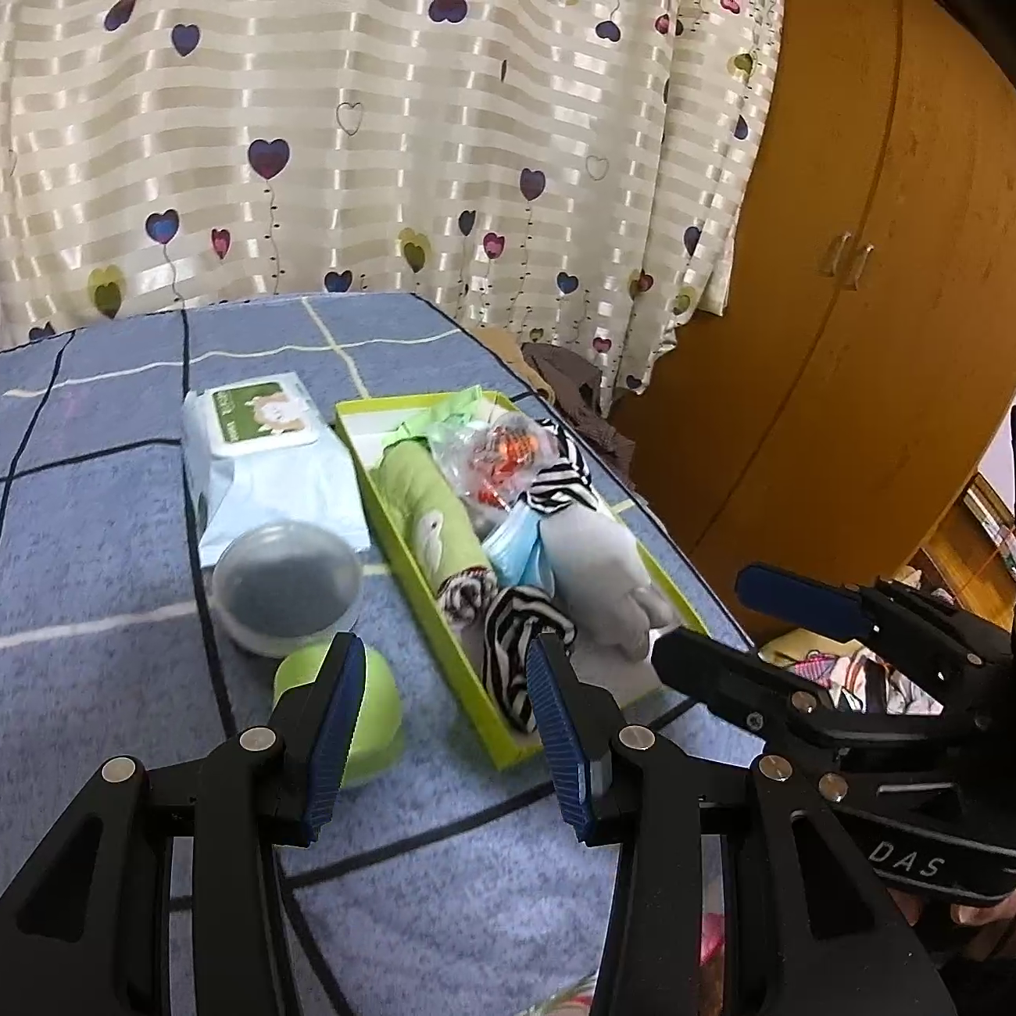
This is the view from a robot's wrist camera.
> To protect a centred gripper from the wipes pack, on which side should a bumper pad go, right or left?
left
> To make the centring error on the wipes pack worse, should the camera be rotated left or right?
right
